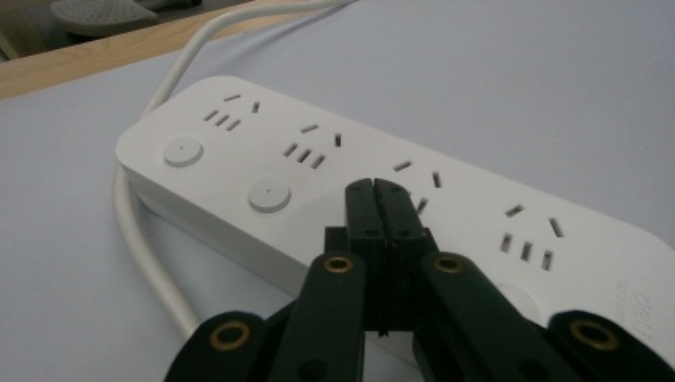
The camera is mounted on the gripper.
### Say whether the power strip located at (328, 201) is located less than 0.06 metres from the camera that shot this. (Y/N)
N

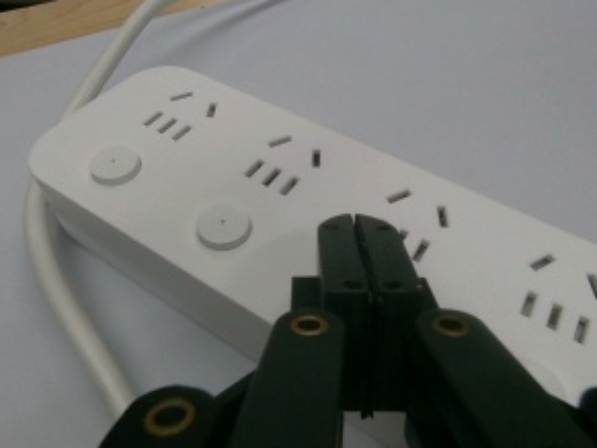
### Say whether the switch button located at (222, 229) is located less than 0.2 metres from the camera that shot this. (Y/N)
Y

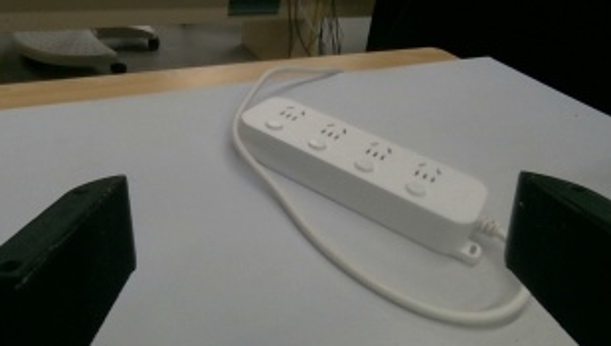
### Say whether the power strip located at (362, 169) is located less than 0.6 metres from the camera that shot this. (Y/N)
Y

